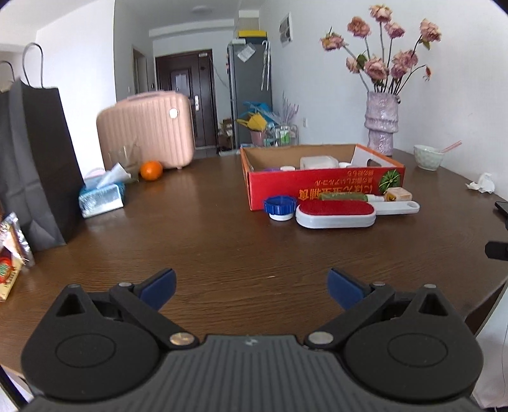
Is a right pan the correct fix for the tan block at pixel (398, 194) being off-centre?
yes

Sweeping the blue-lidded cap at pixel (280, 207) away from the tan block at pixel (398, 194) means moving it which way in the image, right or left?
left

